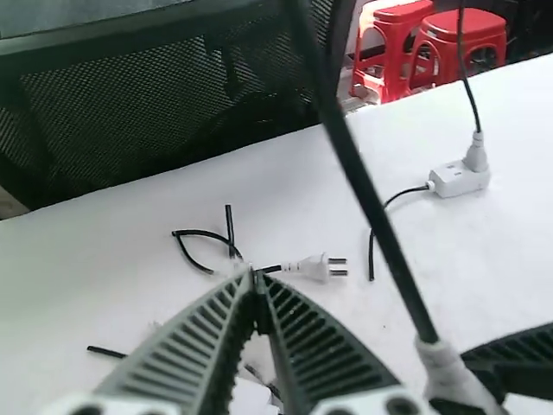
The distance between the lens and the spot at pixel (537, 80) is 418 mm.
The camera's distance to the spot at pixel (337, 330) comes out to 104 mm.
Of the spot at pixel (504, 121) and the spot at pixel (225, 350), the one sitting further away is the spot at pixel (504, 121).
The spot at pixel (225, 350) and the spot at pixel (532, 230) sit about 278 mm from each other.
Between the spot at pixel (532, 230) and the spot at pixel (360, 392), the one lying at greater depth is the spot at pixel (532, 230).
The vector from the spot at pixel (360, 392) to the spot at pixel (504, 121) has a length of 376 mm.
The camera sees the spot at pixel (110, 203) at a depth of 354 mm.
